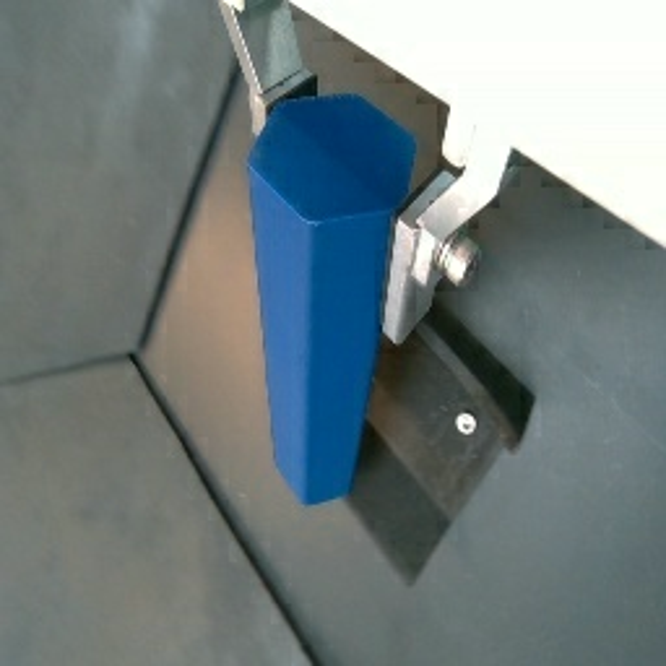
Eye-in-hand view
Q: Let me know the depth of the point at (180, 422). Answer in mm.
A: Approximately 393mm.
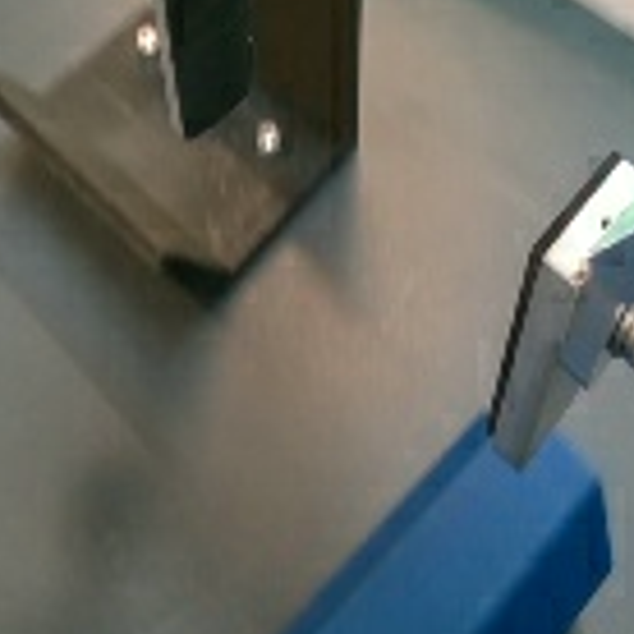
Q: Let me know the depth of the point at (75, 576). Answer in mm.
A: Approximately 224mm.
